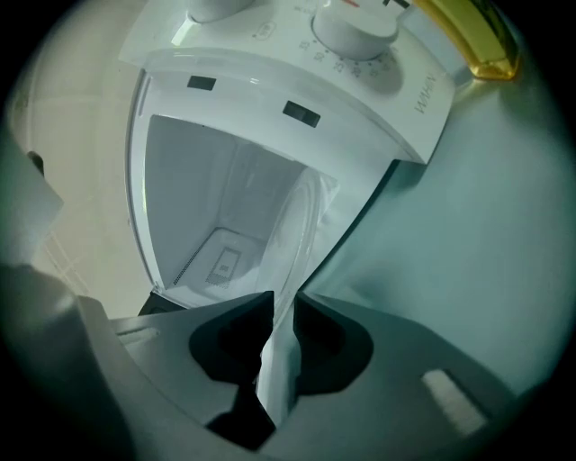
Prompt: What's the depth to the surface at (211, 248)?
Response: 33.7 centimeters

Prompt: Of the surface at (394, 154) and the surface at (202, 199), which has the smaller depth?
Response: The surface at (394, 154)

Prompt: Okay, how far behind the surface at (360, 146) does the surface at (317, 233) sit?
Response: 4.1 centimeters

